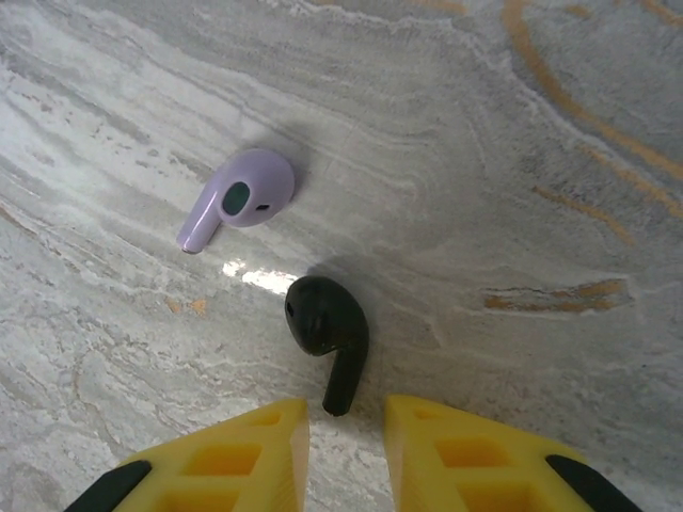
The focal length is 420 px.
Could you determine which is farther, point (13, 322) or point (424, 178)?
point (13, 322)

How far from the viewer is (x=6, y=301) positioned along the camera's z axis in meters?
0.120

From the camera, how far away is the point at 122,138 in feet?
0.304

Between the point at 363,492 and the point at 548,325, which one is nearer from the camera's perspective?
the point at 548,325

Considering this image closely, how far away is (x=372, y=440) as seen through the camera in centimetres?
9.7

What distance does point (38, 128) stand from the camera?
9.9 centimetres

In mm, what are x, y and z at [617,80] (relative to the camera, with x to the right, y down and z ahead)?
(42, -27, 63)

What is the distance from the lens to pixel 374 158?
0.255 ft

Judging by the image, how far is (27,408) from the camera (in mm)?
133

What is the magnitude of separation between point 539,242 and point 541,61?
30 mm

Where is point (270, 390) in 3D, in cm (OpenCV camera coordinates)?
(-1.8, 3.3, 10.1)

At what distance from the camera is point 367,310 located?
3.44 inches

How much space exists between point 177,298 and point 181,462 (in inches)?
1.81

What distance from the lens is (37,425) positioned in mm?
134

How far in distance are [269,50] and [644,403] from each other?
9.6 cm

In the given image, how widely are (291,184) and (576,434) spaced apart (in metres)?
0.075

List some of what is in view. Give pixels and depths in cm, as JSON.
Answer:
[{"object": "tiny black stemmed earbud", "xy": [326, 320], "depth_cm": 7.9}, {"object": "grey marbled tabletop", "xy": [512, 160], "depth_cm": 7.1}]
